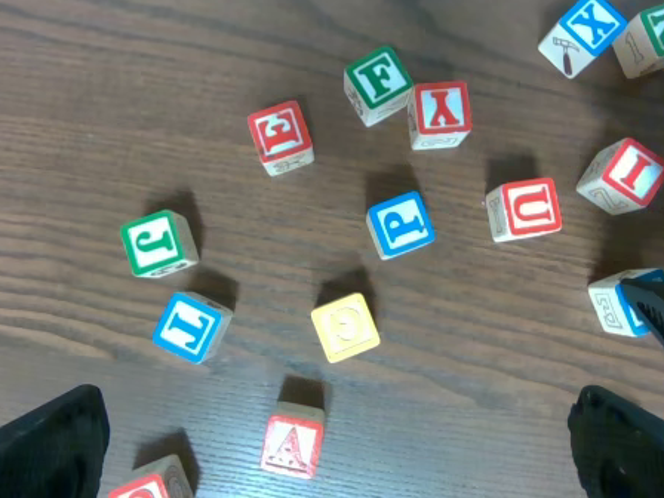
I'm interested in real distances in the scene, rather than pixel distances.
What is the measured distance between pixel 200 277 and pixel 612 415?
0.249 meters

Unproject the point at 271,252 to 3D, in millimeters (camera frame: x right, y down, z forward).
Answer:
(-37, 2, 296)

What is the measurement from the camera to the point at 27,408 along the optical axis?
28.9cm

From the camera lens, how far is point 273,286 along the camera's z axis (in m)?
0.294

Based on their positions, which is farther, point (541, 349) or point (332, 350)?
point (541, 349)

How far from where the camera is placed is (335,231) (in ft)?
0.972

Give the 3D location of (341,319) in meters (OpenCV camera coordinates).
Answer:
(0.005, 0.038, 0.262)

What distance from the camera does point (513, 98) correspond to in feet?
0.991

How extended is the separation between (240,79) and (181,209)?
91 mm

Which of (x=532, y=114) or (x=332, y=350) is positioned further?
(x=532, y=114)

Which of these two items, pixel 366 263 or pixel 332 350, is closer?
pixel 332 350

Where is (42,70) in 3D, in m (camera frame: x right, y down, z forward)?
(-0.187, -0.115, 0.307)

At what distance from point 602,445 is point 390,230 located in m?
0.190

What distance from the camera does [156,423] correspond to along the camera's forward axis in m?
0.288

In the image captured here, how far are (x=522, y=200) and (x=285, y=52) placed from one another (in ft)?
0.566

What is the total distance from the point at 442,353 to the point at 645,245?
143mm

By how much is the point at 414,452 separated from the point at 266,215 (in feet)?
0.550

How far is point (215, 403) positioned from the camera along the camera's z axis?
0.289 meters

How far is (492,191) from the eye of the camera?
0.281m

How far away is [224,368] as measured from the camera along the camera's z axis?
29.0 cm

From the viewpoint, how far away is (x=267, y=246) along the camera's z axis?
296 mm
